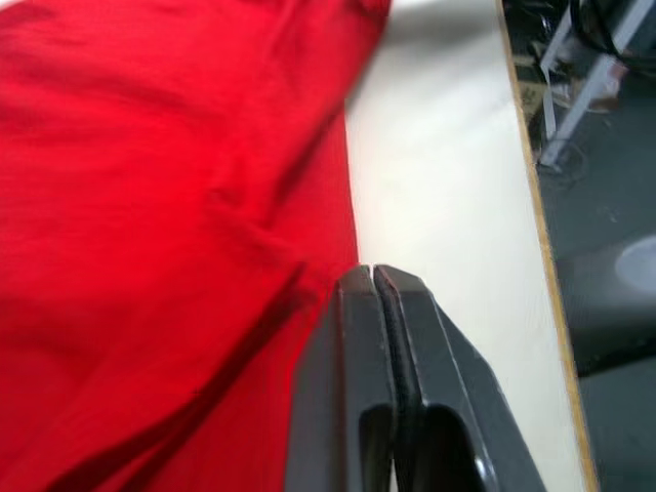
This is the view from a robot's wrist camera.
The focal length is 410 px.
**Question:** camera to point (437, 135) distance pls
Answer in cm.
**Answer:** 20.9 cm

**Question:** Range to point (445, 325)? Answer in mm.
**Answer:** 69 mm

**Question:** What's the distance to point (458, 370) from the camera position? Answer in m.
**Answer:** 0.062 m

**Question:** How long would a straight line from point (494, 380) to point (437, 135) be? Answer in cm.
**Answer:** 17.0 cm

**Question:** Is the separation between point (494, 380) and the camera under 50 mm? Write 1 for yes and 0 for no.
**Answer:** 0

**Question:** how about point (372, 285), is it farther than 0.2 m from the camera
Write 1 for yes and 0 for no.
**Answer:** 0

